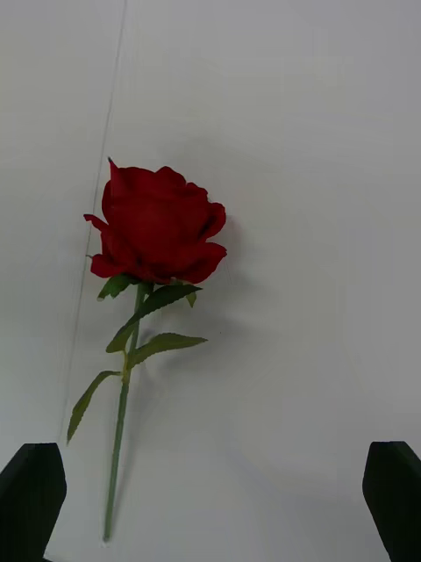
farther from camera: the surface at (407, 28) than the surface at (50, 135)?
No.
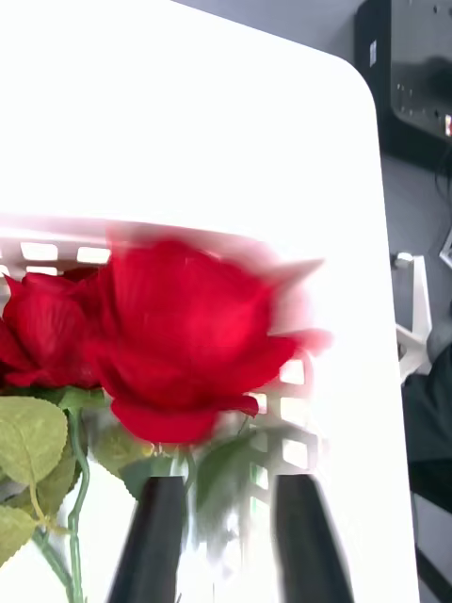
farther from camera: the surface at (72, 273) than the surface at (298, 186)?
No.
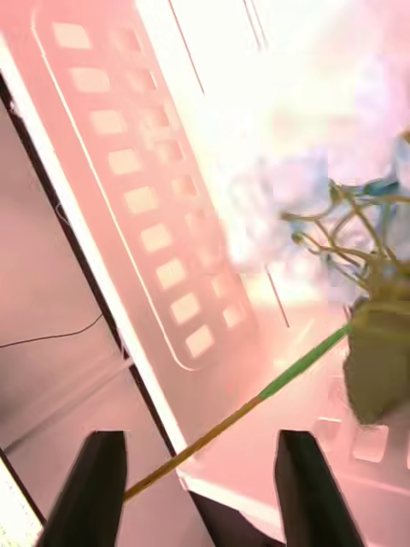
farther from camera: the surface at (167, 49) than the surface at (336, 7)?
Yes.
